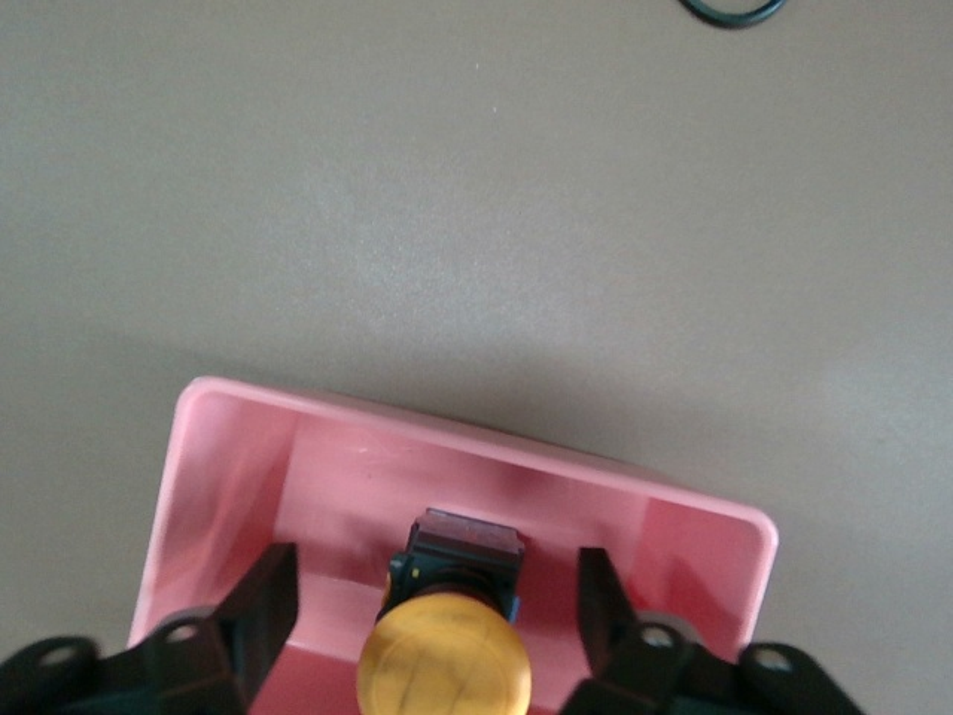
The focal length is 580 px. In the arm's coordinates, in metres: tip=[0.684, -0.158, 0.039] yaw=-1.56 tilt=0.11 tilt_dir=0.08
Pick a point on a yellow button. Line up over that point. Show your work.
Yellow button: pixel (447, 644)
Spot straight below the gripper: (442, 569)
Error right in the image: about 0.004 m
Error up in the image: about -0.001 m
Image right, in the arm's axes = (cos(yaw), sin(yaw)) = (cos(-1.56), sin(-1.56)) = (0.011, -1.000)
Image up, in the arm's axes = (-sin(yaw), cos(yaw)) = (1.000, 0.011)
Move = error right * image right + error up * image up = 0.004 * (0.011, -1.000) + (-0.001) * (1.000, 0.011) = (-0.001, -0.004) m
New position = tip + move = (0.684, -0.158) + (-0.001, -0.004) = (0.683, -0.162) m
Length of the move = sqrt((-0.001)^2 + (-0.004)^2) = 0.004 m
Lined up already (within 0.02 m)? 0.004 < 0.02, so yes
